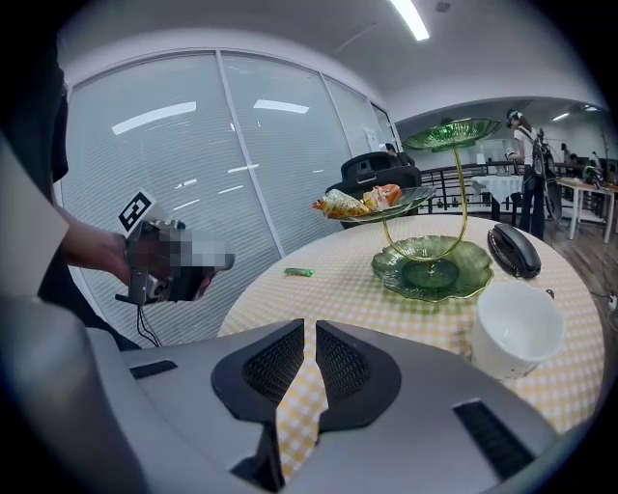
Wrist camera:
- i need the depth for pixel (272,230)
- 88.4 centimeters
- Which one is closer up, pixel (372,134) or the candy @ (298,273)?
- the candy @ (298,273)
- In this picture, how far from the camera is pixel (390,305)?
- 24.3 centimeters
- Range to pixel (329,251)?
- 60.2 centimeters
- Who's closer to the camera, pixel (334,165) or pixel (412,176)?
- pixel (412,176)
